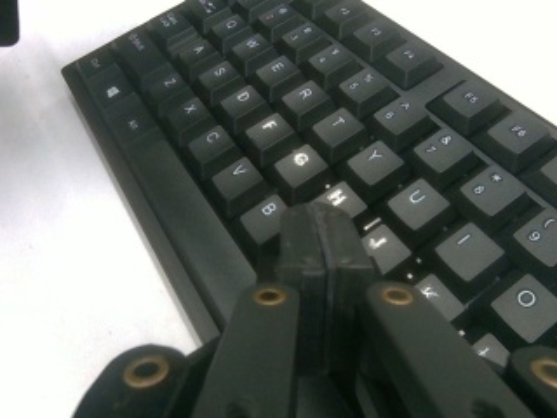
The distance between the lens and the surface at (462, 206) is 11 centimeters.
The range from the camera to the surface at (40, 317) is 13 centimeters.
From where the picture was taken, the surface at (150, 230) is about 13 centimeters away.
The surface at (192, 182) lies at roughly 13 centimeters from the camera.
